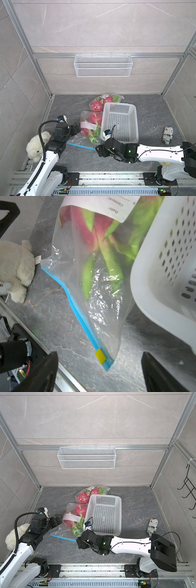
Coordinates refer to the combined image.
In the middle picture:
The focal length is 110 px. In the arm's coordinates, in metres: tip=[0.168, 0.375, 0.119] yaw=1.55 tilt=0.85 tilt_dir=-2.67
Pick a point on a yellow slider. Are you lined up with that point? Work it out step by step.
Yellow slider: at (100, 356)
Going straight down, the gripper lands at: (131, 341)
Error right in the image ≈ -0.019 m
Error up in the image ≈ -0.007 m
Image right, in the arm's axes = (cos(yaw), sin(yaw)) = (cos(1.55), sin(1.55)) = (0.021, 1.000)
Image up, in the arm's axes = (-sin(yaw), cos(yaw)) = (-1.000, 0.021)
Move = error right × image right + error up × image up = -0.019 × (0.021, 1.000) + (-0.007) × (-1.000, 0.021) = (0.007, -0.019) m
Goal = tip + move = (0.168, 0.375) + (0.007, -0.019) = (0.175, 0.356) m
Length of the move = √(0.007² + (-0.019)²) = 0.02025 m
Lined up (within 0.02 m)? 0.02025 ≥ 0.02, so no
